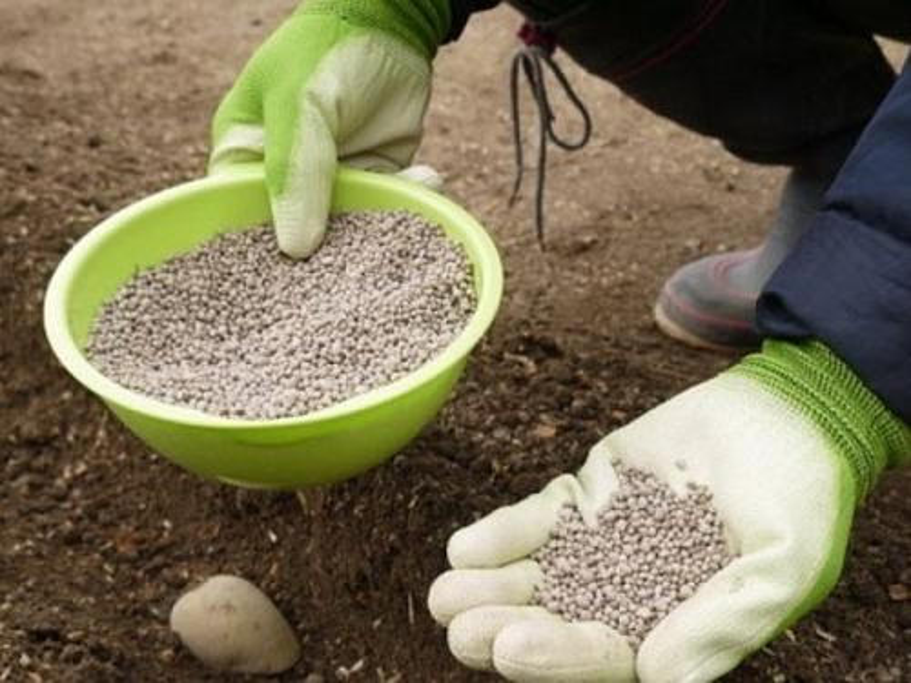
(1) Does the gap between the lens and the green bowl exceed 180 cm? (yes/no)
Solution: no
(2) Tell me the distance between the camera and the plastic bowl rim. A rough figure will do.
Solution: 94 cm
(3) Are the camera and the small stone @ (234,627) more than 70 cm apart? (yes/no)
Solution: yes
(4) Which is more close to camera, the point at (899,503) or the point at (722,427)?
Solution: the point at (722,427)
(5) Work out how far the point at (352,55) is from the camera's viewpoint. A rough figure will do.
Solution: 110 cm
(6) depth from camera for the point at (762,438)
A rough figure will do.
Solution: 96 cm
